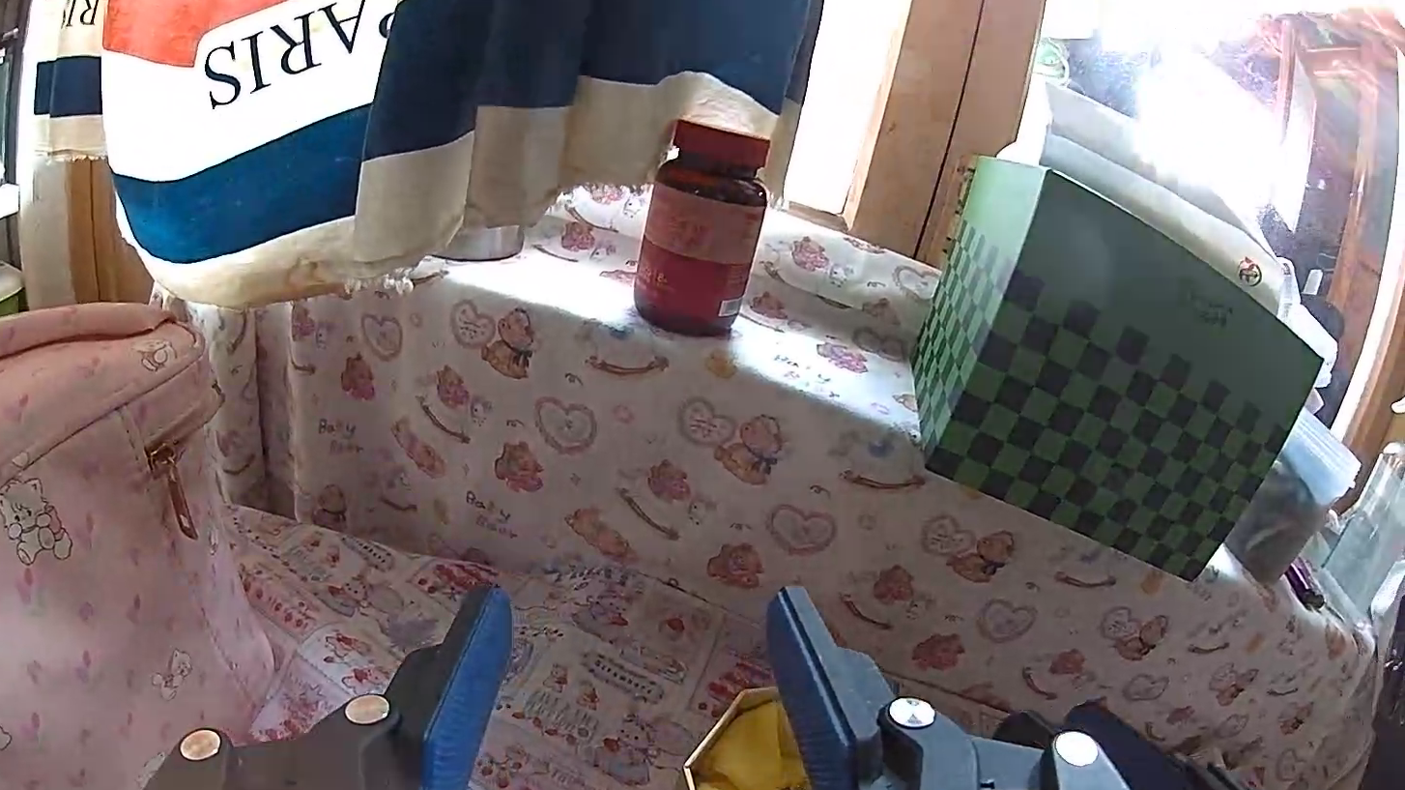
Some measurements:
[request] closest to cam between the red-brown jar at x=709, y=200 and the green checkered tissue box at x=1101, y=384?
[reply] the green checkered tissue box
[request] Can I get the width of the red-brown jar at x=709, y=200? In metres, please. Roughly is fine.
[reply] 0.05 m
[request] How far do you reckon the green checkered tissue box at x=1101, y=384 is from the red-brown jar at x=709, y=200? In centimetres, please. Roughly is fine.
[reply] 19 cm
